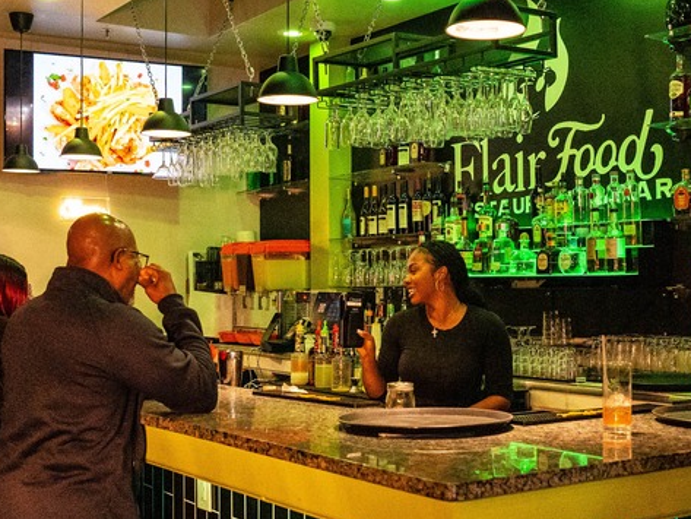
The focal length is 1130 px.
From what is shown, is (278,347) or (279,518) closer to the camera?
(279,518)

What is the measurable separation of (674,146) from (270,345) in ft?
10.4

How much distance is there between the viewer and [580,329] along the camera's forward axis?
5.92m

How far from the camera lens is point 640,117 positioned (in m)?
5.61

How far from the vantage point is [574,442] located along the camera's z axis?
285 cm

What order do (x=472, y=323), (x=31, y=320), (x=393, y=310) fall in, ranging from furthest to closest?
(x=393, y=310) > (x=472, y=323) > (x=31, y=320)

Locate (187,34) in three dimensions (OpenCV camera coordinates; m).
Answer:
(-1.09, -1.55, 7.87)

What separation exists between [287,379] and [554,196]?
2.11m

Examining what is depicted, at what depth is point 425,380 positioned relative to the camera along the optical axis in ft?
13.9

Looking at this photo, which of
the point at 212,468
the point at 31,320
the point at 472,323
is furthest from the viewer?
the point at 472,323

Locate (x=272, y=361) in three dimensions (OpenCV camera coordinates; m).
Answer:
(-0.48, 0.67, 7.41)

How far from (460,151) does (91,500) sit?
4.38m

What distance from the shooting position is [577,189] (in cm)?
559

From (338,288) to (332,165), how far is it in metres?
0.88

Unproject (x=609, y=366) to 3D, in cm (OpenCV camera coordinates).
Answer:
(69, 28, 289)

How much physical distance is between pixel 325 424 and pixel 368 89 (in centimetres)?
276

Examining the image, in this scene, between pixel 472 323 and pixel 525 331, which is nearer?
pixel 472 323

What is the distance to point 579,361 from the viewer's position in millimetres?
5416

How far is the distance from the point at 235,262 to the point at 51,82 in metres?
1.78

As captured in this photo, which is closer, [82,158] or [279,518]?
[279,518]

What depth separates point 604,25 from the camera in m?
5.83

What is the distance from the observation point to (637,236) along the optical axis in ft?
17.3

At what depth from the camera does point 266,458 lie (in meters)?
3.01
